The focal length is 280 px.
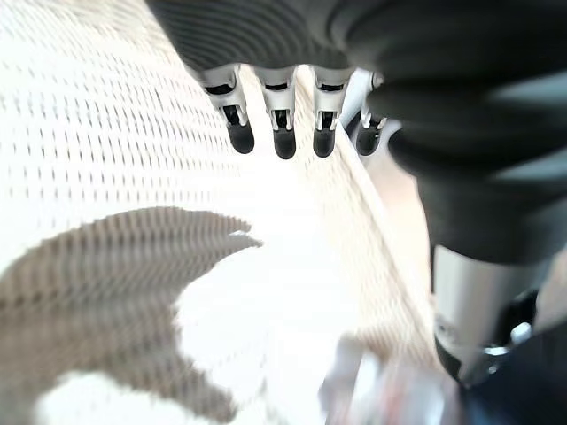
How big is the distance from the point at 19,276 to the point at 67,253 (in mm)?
21

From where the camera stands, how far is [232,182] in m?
0.245

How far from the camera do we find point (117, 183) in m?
0.173

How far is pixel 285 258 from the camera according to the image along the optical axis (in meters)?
0.249

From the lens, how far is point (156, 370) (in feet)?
0.484

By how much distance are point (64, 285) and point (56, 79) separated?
0.135m

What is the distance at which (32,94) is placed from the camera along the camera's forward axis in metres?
0.160

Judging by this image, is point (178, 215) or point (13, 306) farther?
point (178, 215)

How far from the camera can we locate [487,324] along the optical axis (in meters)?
0.079

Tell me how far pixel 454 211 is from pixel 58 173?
18.9 cm

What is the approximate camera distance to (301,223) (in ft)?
0.948

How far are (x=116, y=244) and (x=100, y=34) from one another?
0.180 m

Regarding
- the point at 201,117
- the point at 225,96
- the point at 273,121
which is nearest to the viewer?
the point at 225,96

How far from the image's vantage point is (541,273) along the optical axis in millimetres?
65

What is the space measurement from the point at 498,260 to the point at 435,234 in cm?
1.4

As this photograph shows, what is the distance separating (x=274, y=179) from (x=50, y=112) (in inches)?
7.08

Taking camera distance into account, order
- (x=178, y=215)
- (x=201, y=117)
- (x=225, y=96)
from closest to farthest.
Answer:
1. (x=225, y=96)
2. (x=178, y=215)
3. (x=201, y=117)

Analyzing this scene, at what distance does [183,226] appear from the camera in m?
0.192

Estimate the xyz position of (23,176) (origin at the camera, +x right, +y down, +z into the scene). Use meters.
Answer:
(-0.136, -0.027, 0.140)

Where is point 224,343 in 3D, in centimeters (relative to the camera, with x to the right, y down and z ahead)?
(-4.2, 7.3, 17.8)

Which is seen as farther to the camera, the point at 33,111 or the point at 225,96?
the point at 33,111

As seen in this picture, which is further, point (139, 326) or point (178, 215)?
point (178, 215)

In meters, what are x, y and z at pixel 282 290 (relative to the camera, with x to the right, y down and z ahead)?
(-0.006, 0.052, 0.230)
